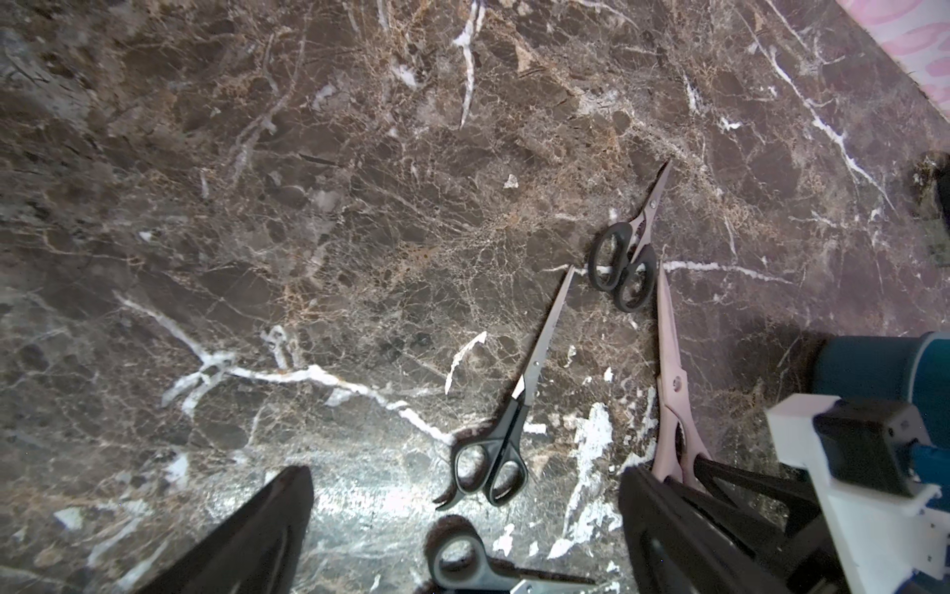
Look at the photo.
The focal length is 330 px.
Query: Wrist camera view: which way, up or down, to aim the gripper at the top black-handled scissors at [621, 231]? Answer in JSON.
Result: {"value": "up"}
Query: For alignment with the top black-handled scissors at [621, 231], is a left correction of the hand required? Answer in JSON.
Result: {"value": false}
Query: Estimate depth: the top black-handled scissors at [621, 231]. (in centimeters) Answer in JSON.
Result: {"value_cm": 24.0}
